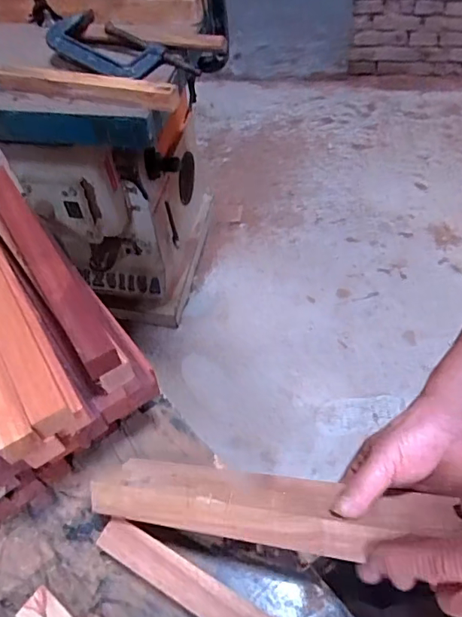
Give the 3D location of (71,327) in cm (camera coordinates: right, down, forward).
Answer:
(-14.4, 1.7, 43.8)

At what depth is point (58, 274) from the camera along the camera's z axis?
479 millimetres

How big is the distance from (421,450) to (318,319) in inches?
44.15

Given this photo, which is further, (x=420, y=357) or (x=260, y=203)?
(x=260, y=203)

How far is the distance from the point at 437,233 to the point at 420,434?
147.4cm

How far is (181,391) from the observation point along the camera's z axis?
4.325ft

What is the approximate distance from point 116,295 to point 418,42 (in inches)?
66.83

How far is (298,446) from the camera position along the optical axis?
1.223 metres

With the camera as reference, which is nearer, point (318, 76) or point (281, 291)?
point (281, 291)

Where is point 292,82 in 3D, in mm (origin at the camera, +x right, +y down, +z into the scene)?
(281, -1038, 2226)

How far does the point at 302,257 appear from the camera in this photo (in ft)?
5.345

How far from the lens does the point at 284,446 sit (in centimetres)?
122.4

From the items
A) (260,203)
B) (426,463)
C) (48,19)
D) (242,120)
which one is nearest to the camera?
(426,463)

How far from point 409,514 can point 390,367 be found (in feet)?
3.453

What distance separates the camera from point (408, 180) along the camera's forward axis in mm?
1827

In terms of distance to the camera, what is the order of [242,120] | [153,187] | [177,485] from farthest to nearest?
[242,120] → [153,187] → [177,485]

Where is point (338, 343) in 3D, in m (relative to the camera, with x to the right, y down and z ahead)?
(0.315, 0.103, 1.429)

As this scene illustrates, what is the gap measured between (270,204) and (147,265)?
59.9cm

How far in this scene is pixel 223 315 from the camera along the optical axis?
1.491 m

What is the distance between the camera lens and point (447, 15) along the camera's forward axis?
198.4 cm

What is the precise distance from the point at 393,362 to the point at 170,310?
0.658 meters

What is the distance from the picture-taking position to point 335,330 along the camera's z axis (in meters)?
1.457

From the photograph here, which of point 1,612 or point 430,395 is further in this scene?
point 1,612
